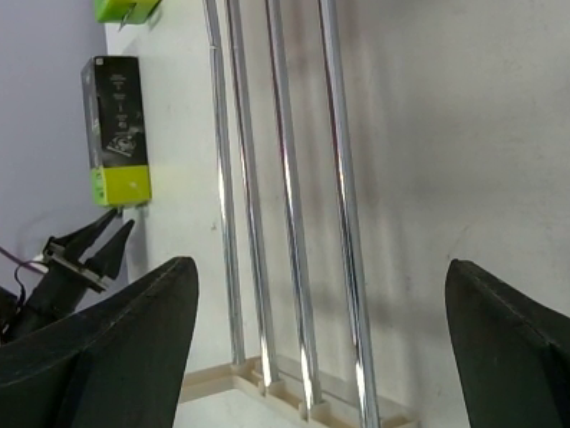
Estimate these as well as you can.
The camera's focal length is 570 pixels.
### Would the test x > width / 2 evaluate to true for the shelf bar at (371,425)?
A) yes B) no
A

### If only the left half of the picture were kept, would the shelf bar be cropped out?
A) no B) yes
B

